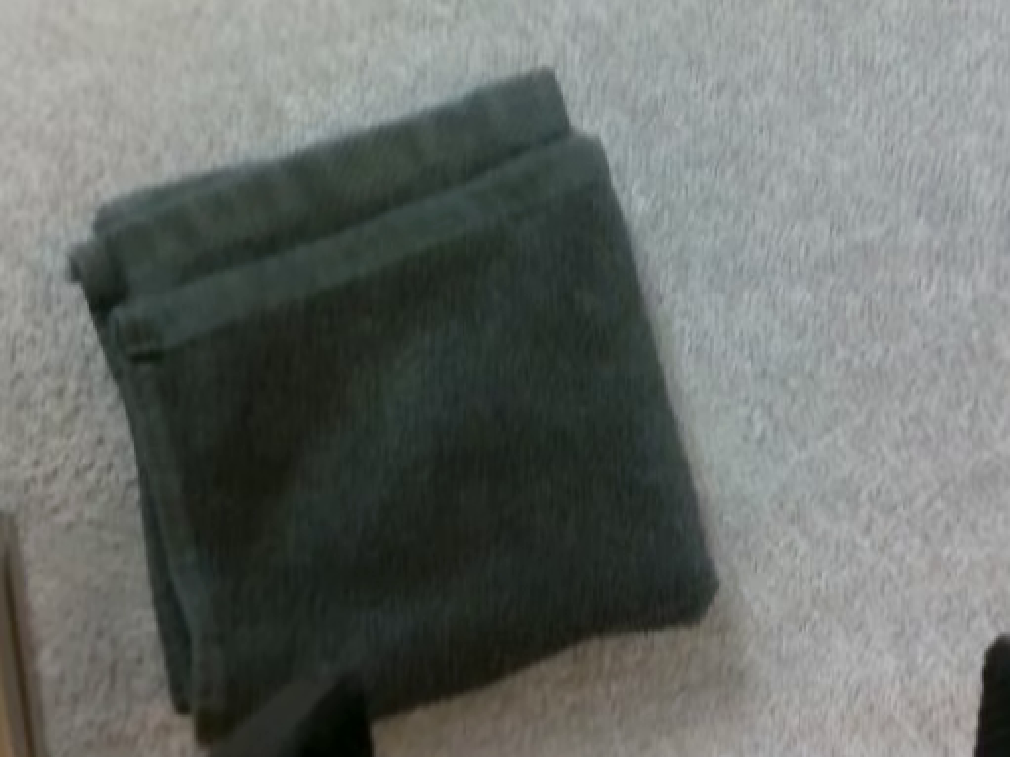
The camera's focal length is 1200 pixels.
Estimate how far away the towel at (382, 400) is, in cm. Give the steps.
True span ≈ 15.3 cm
Endpoints: (317, 147), (458, 691)
Span in pixels = √((458 - 317)² + (691 - 147)²) = 562 px
Distance = focal length · true span / span in pixels = 1200 · 15.3 / 562 = 32.7 cm
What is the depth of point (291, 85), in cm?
35.2
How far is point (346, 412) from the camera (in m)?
0.33
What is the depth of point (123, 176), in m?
0.35
